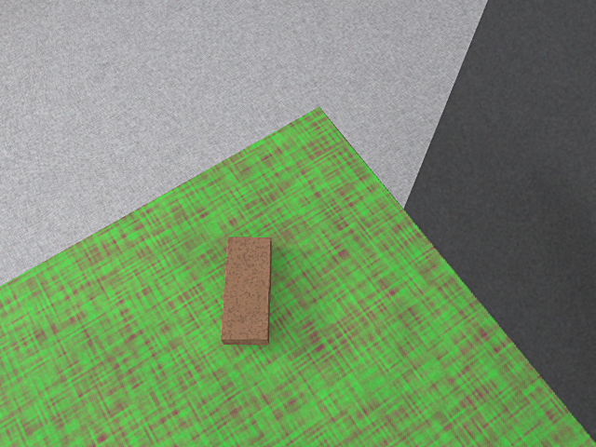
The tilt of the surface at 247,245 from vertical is 90 degrees.
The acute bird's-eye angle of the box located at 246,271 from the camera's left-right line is 89 degrees.
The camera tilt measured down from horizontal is 66 degrees.
